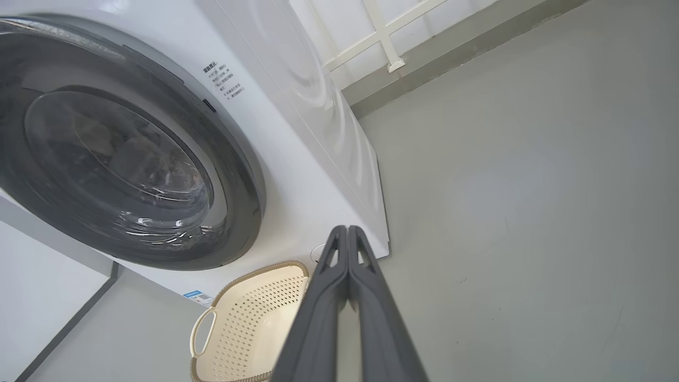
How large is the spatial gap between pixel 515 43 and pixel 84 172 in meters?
1.246

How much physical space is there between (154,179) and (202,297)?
0.367 m

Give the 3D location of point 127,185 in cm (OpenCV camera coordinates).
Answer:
(-43.8, -1.2, 51.3)

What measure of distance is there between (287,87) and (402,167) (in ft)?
1.463

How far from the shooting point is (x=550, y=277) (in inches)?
14.92

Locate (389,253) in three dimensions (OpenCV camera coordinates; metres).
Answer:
(0.106, 0.138, 0.567)

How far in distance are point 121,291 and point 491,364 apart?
1675 mm

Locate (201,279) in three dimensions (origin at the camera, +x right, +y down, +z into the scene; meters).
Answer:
(-0.342, 0.216, 0.626)

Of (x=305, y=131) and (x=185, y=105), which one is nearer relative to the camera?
(x=185, y=105)

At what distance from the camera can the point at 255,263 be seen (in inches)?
22.55

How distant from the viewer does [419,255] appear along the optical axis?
0.526m

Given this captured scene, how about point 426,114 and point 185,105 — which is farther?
point 426,114

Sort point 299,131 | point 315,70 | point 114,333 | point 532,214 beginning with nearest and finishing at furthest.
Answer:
point 299,131 → point 532,214 → point 315,70 → point 114,333

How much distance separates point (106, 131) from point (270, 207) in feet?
0.896

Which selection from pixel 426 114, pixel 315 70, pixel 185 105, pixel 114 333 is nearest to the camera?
pixel 185 105

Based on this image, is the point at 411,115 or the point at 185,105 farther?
the point at 411,115

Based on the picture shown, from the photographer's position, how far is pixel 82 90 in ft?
1.015

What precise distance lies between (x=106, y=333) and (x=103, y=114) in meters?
1.241

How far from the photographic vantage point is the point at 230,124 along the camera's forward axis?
13.42 inches

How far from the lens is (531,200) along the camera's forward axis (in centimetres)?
47.7

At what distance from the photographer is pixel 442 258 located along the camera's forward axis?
0.496m

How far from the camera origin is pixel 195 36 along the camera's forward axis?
0.935ft

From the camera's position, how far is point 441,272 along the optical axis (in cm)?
47.6
